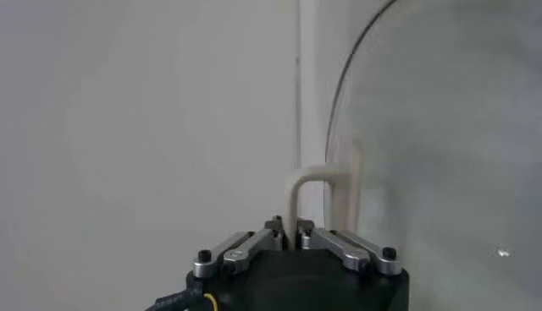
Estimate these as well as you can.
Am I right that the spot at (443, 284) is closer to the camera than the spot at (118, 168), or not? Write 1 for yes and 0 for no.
1

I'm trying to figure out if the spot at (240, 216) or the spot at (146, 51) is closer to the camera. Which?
The spot at (146, 51) sits closer.

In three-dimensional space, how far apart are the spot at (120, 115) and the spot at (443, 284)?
About 514 millimeters, straight-line.

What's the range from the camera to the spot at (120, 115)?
487 millimeters from the camera.

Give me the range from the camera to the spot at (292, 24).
492 millimeters from the camera.

